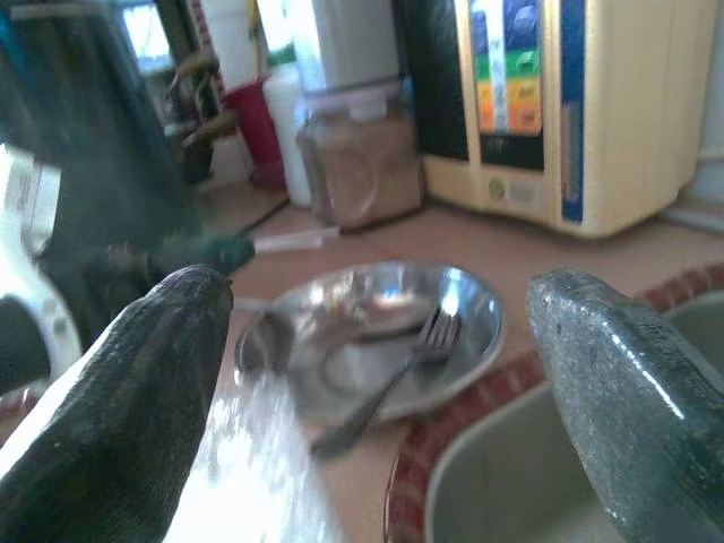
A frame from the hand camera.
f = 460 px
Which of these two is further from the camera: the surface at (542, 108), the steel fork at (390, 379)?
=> surface at (542, 108)
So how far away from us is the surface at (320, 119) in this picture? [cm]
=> 46.8
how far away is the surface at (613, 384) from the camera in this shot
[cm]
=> 6.7
